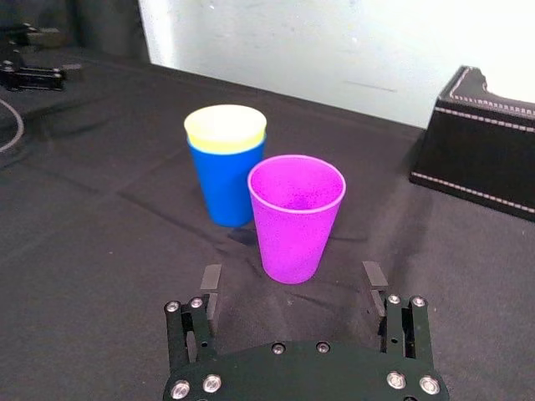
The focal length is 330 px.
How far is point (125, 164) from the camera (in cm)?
38.2
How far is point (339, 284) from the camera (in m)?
0.253
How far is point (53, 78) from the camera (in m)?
0.357
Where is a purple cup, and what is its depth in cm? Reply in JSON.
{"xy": [298, 191], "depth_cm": 25.5}
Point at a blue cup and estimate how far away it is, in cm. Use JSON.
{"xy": [232, 158], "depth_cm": 24.5}
